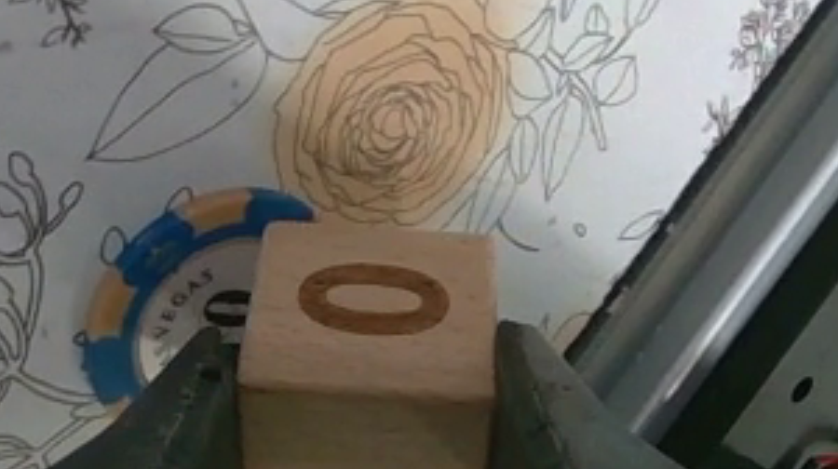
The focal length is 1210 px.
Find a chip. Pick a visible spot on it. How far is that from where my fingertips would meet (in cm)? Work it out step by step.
Where the fingertips would meet: pixel (367, 358), depth ≈ 14.9 cm
Chip: pixel (177, 286), depth ≈ 16.2 cm
Forward = object depth − fingertip depth = 16.2 − 14.9 = 1.3 cm
Right of the fingertips ≈ -2.6 cm
Down from the fingertips ≈ -0.8 cm
Distance = √(forward² + right² + down²) = √(1.3² + (-2.6)² + (-0.8)²) = 3.0 cm
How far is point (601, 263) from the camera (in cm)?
21.1
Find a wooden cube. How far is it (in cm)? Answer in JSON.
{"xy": [367, 350], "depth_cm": 14.1}
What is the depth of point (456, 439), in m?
0.139
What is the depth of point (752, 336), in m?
0.241
